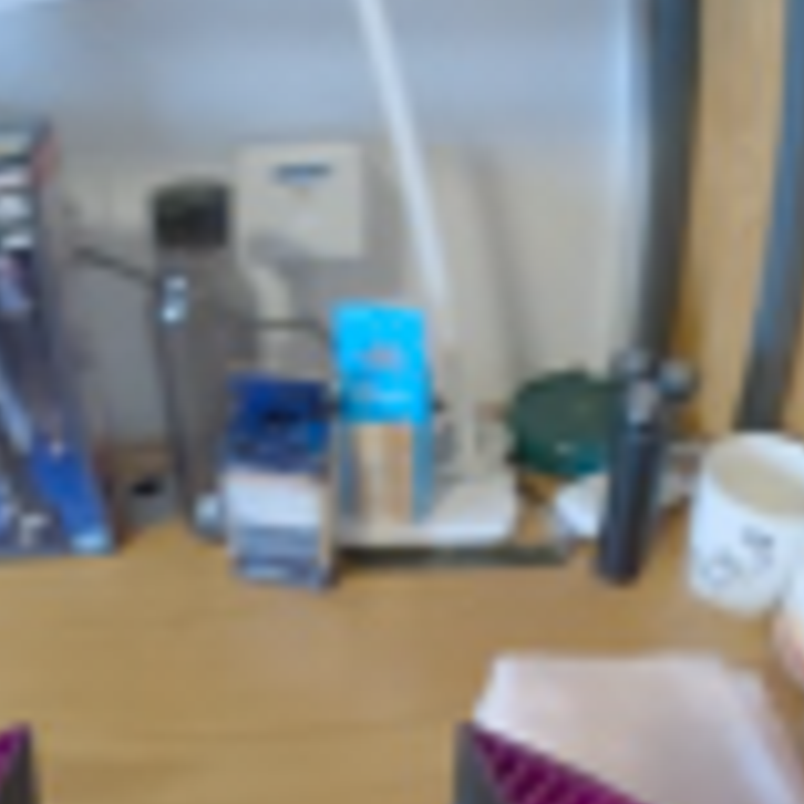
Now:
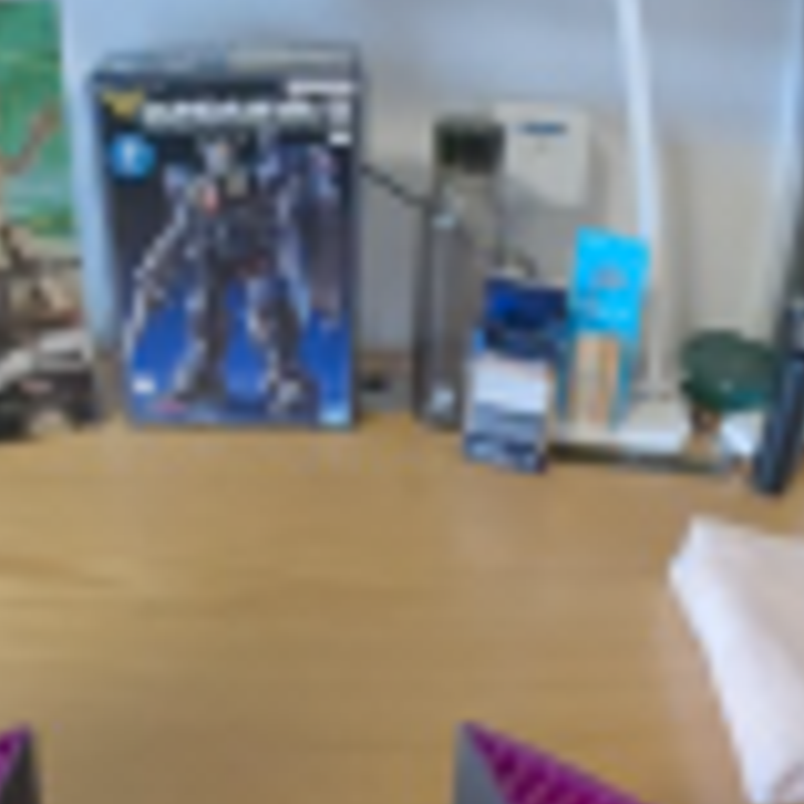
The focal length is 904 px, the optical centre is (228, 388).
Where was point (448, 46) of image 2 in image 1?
[182, 90]
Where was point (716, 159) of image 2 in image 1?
[534, 172]
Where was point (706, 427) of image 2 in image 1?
[539, 502]
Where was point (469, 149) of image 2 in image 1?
[187, 225]
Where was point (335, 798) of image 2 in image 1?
out of view
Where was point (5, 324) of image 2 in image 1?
out of view
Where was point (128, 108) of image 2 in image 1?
out of view
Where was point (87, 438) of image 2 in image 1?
out of view
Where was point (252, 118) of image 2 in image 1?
out of view
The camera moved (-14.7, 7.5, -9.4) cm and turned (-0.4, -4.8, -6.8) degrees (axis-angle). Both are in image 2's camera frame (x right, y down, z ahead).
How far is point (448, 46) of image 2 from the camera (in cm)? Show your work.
Match in image 1: (182, 90)
Lens distortion: too large to triangulate
Depth by eye ≈ 75.2 cm
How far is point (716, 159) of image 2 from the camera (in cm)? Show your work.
Match in image 1: (534, 172)
Lens distortion: too large to triangulate
Depth by eye ≈ 76.9 cm
